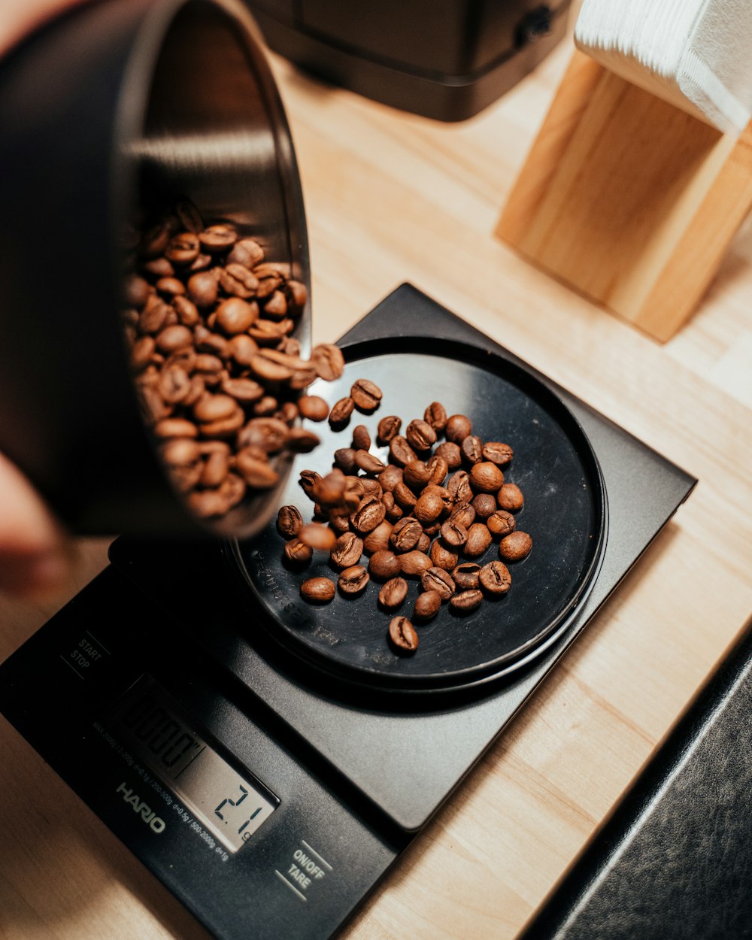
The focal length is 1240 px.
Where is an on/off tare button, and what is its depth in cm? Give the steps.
Position in the image: (304, 869)
Edge pixels: (292, 890), (315, 849)
Size in the image = √((315 - 292)² + (890 - 849)²) = 47 px
Real size ≈ 1.3 cm
Distance from the camera = focal length × real size / size in the image = 1240 × 1.3 / 47 = 34.3 cm
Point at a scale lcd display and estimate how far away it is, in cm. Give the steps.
Position in the image: (188, 762)
Edge pixels: (126, 692), (254, 832)
Size in the image = √((254 - 126)² + (832 - 692)²) = 190 px
Real size ≈ 5.6 cm
Distance from the camera = focal length × real size / size in the image = 1240 × 5.6 / 190 = 36.5 cm
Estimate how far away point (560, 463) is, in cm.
39.6
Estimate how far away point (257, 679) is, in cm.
36.3
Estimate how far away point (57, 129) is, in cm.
27.9
